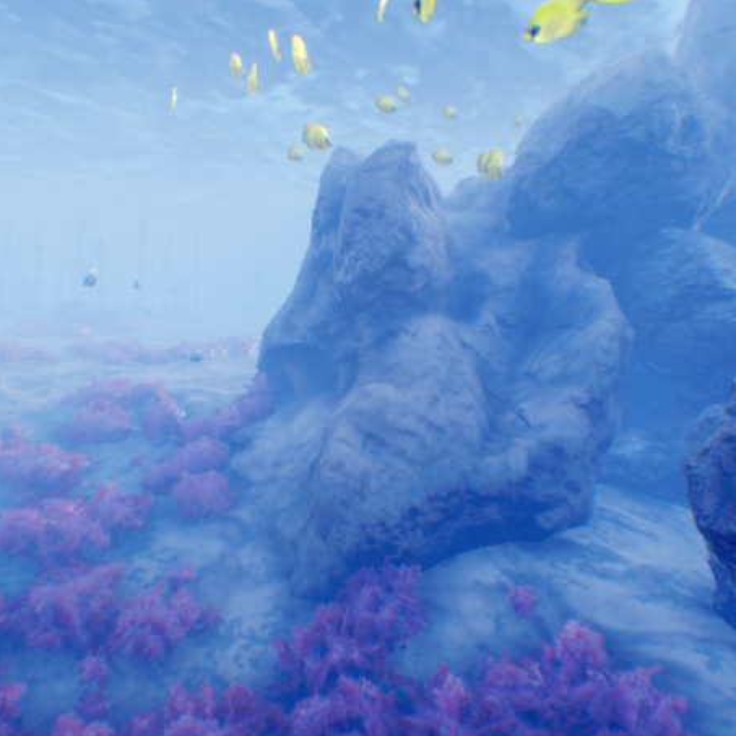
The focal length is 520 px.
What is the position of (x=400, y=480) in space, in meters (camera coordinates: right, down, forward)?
(0.49, 1.74, 8.66)

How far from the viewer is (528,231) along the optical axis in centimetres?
1180

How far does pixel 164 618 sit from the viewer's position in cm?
763

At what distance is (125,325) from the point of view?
28665mm

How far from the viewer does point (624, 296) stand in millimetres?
11704

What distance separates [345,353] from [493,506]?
431cm

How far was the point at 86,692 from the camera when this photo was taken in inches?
269

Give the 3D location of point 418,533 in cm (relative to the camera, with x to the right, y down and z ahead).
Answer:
(76, 255, 865)

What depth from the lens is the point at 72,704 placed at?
6.79m

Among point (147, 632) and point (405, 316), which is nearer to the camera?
point (147, 632)

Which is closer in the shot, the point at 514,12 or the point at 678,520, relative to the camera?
the point at 678,520

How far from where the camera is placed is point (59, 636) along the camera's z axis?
23.5 feet

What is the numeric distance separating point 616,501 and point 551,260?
202 inches

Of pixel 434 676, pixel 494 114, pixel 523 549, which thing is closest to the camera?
pixel 434 676

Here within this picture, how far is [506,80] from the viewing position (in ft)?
72.5

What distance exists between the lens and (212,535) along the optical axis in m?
9.68

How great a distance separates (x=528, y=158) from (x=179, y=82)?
19333 millimetres

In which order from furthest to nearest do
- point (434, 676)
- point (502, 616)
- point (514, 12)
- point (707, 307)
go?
1. point (514, 12)
2. point (707, 307)
3. point (502, 616)
4. point (434, 676)

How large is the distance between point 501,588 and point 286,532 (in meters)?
3.57

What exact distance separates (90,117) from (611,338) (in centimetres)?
3156

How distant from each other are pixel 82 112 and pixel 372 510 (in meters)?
30.7

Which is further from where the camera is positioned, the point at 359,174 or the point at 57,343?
the point at 57,343

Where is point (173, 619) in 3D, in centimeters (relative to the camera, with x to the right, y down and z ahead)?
(-294, 369, 804)
